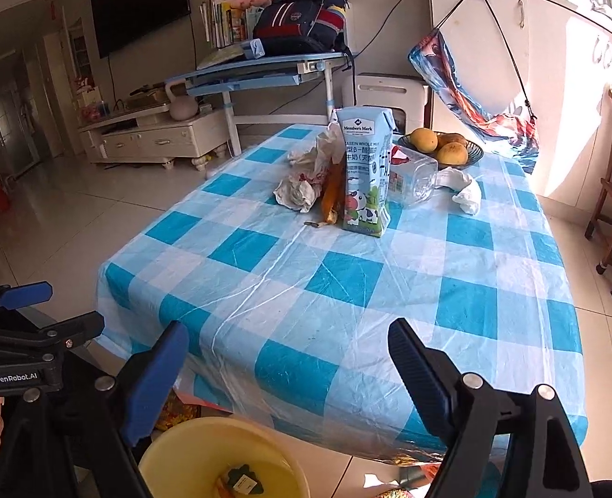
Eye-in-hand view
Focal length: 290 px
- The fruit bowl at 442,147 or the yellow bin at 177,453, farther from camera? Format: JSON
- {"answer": "fruit bowl"}
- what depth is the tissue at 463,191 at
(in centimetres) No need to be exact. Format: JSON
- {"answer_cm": 30}
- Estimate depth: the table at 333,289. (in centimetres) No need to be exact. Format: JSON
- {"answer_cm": 24}
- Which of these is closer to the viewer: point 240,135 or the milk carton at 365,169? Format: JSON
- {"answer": "milk carton at 365,169"}
